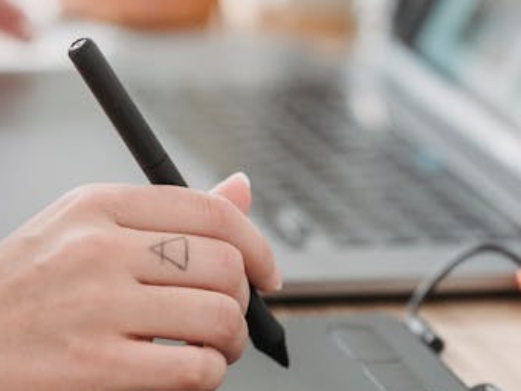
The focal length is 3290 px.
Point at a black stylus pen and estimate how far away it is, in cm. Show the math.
Location: (162, 171)
Edge pixels: (77, 42), (286, 364)
Size in the image = √((286 - 77)² + (364 - 42)²) = 384 px
Real size ≈ 13.0 cm
Depth = focal length × real size / size in the image = 3290 × 13.0 / 384 = 111.4 cm
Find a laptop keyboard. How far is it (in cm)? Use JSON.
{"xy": [327, 168], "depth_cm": 134.3}
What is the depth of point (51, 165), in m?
1.32
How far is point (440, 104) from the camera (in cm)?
145.2
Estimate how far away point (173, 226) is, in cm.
108.0
